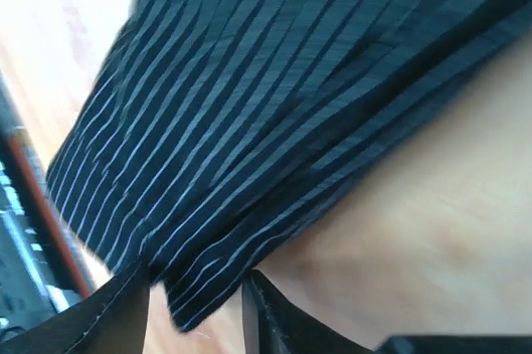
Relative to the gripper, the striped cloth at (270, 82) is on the right.
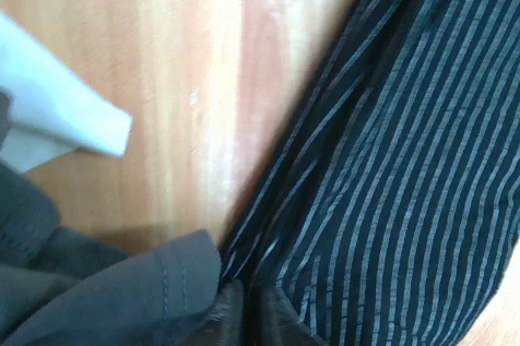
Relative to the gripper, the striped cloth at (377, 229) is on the right.
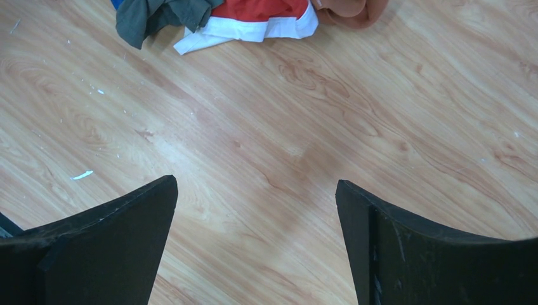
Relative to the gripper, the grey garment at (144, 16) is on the left.
